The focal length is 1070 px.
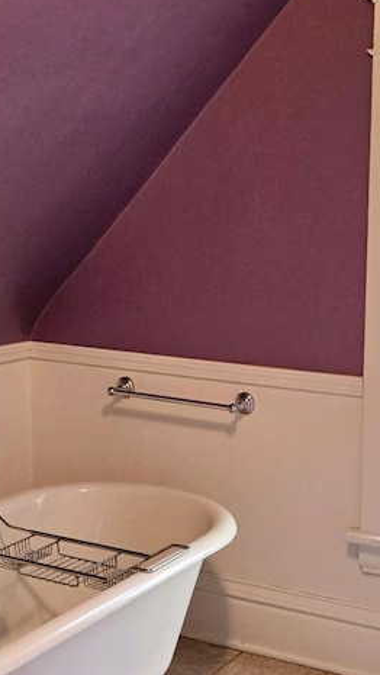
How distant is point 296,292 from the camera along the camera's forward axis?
3.25m

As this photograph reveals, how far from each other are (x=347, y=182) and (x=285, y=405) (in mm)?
712

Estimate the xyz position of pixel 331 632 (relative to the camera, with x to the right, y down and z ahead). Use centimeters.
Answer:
(45, 94, 335)

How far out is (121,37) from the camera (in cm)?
275

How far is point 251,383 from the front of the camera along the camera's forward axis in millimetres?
3375

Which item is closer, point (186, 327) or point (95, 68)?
point (95, 68)

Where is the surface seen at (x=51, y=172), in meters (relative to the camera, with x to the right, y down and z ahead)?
(-0.38, -0.46, 3.07)

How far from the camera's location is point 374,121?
3.02m

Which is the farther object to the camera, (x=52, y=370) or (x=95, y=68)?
(x=52, y=370)

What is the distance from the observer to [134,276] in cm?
356

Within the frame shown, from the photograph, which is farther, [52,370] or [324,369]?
[52,370]

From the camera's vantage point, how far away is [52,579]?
3.12 metres

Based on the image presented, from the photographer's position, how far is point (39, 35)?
2.52m

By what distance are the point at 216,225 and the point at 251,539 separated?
1019 millimetres

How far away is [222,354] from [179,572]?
88cm

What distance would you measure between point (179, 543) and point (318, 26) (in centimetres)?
156

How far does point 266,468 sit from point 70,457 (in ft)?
2.61

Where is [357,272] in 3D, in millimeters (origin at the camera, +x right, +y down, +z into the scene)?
(492, -190, 3129)

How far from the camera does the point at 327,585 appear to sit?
3.33 meters

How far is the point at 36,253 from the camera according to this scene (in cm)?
342

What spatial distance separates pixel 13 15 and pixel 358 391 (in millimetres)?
1451
